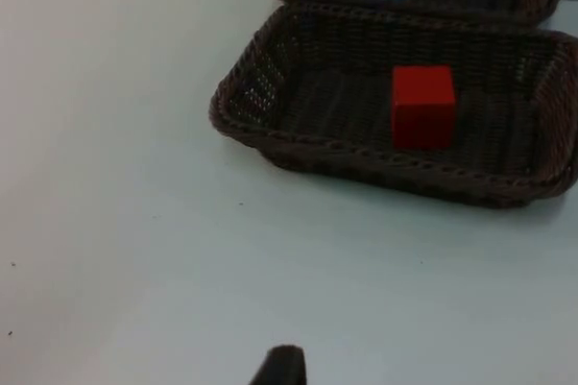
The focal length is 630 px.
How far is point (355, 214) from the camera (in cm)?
51.3
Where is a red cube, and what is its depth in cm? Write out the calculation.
Position in the image: (423, 90)
Edges: (424, 66), (424, 148)
Span in pixels = 148 − 66 = 82 px
Physical span ≈ 6.9 cm
Distance = focal length × physical span / span in pixels = 630 × 6.9 / 82 = 53.0 cm
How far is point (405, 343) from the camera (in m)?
0.433
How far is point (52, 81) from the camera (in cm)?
65.8
